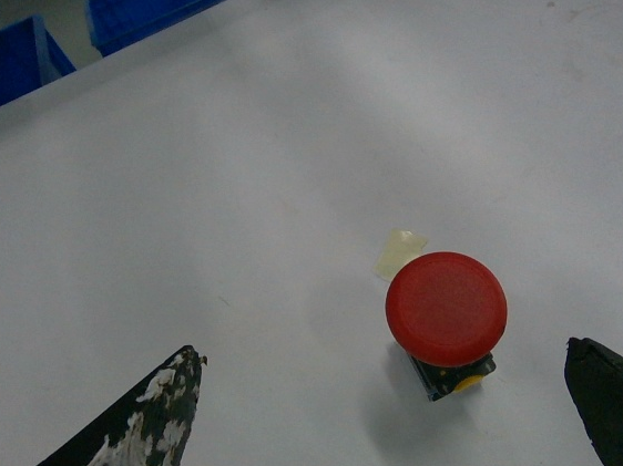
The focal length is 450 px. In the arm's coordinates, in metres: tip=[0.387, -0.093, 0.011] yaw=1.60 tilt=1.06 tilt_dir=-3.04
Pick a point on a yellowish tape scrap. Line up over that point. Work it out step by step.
Yellowish tape scrap: pixel (399, 251)
Spot straight below the gripper: (406, 430)
Gap right in the image ~ 0.004 m
Gap up in the image ~ 0.088 m
Image right, in the arm's axes = (cos(yaw), sin(yaw)) = (cos(1.60), sin(1.60)) = (-0.029, 1.000)
Image up, in the arm's axes = (-sin(yaw), cos(yaw)) = (-1.000, -0.029)
Move = gap right * image right + gap up * image up = 0.004 * (-0.029, 1.000) + 0.088 * (-1.000, -0.029) = (-0.088, 0.001) m
New position = tip + move = (0.387, -0.093) + (-0.088, 0.001) = (0.299, -0.092) m
Distance to move = sqrt((-0.088)**2 + 0.001**2) = 0.088 m
Already lined up (within 0.02 m)? 0.088 >= 0.02, so no
